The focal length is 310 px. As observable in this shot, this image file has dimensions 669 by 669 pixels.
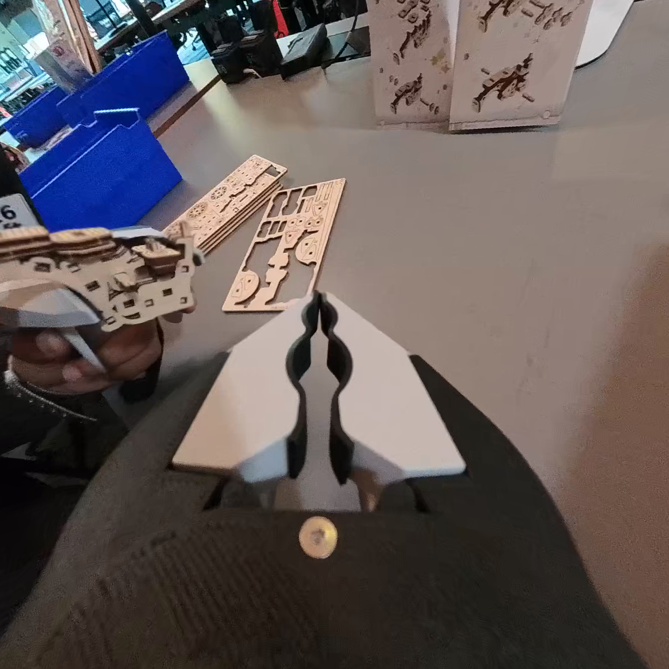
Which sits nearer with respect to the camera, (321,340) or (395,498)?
(395,498)

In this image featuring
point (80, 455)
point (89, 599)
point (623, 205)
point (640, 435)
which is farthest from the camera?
point (80, 455)

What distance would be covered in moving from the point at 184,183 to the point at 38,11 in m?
1.12

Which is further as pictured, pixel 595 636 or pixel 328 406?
pixel 328 406

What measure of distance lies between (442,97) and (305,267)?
0.21 meters

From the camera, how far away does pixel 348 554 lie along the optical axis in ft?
0.16

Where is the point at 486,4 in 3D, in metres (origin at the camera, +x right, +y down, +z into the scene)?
(0.116, -0.254, 0.235)

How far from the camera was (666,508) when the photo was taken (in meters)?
0.13

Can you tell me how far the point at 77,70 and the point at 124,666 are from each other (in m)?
1.23

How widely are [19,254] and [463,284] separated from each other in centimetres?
22.4

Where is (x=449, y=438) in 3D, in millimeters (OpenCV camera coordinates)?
(25, 23, 72)

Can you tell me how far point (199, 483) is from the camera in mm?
61

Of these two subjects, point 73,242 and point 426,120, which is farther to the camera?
point 426,120

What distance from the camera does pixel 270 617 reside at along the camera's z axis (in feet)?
0.14

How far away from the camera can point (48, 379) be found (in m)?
0.21

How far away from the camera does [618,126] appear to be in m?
0.23

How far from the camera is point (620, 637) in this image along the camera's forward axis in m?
0.05

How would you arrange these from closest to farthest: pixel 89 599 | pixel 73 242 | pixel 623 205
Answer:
pixel 89 599
pixel 73 242
pixel 623 205

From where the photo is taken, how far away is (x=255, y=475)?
2.62 inches

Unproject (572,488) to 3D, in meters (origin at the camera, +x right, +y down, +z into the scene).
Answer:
(0.104, 0.068, 0.146)

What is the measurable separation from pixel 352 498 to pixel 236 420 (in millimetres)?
125

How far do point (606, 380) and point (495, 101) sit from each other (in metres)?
0.24

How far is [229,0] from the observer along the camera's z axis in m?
1.81
